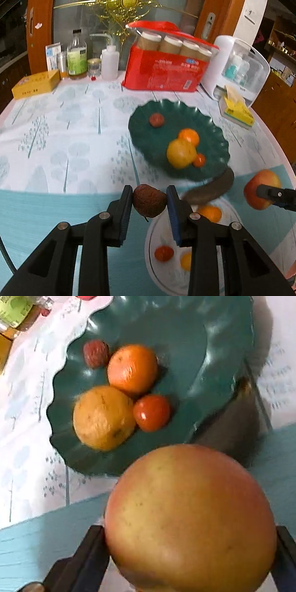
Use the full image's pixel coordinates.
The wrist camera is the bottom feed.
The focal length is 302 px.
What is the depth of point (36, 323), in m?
0.523
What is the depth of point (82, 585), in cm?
8.5
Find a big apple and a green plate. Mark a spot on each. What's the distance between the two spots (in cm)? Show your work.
Big apple: at (190, 525), depth ≈ 8.9 cm
Green plate: at (211, 319), depth ≈ 25.5 cm
Gap across the image ≈ 14.3 cm
Depth gap = 25.5 - 8.9 = 16.6 cm
Distance = sqrt(gap across the image^2 + depth gap^2) = sqrt(14.3^2 + 16.6^2) = 21.9 cm
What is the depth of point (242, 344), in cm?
21.2
